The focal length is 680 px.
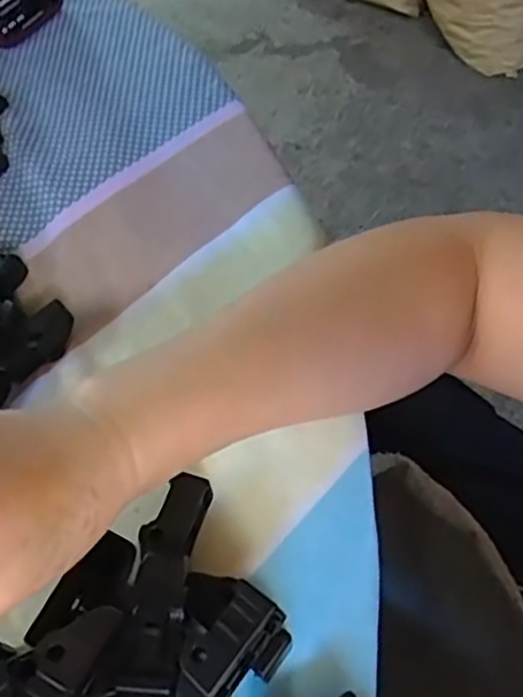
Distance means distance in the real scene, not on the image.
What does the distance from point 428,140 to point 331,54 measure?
1.433 feet

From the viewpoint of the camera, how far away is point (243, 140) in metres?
0.441

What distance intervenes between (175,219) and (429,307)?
0.538ft

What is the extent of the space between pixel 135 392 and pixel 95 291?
127 mm

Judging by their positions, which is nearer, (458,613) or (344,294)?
(344,294)

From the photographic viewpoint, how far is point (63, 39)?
1.686 feet

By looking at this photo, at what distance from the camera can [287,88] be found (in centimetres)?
170.5

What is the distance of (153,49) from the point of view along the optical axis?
1.610 feet

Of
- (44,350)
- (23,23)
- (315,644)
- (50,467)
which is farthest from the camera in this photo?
(23,23)

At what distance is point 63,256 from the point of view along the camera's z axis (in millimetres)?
384

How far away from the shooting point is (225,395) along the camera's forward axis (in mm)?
271

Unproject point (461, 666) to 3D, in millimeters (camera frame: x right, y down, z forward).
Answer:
(150, 237, 524)

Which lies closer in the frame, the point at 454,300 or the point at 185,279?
the point at 454,300

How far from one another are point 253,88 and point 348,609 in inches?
62.57

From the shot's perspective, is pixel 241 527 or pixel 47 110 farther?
pixel 47 110

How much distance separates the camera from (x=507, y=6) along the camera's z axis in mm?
1572

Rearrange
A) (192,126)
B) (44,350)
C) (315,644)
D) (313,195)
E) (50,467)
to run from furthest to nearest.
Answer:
(313,195)
(192,126)
(44,350)
(315,644)
(50,467)

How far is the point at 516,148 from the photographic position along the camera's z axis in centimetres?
150.9

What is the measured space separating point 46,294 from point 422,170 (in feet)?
4.149

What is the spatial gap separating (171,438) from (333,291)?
9.4 cm

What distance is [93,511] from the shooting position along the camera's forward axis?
236 mm

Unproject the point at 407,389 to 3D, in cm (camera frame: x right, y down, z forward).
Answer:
(6.8, 1.9, 32.0)

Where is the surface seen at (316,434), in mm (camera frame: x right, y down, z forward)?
(26, 39, 318)
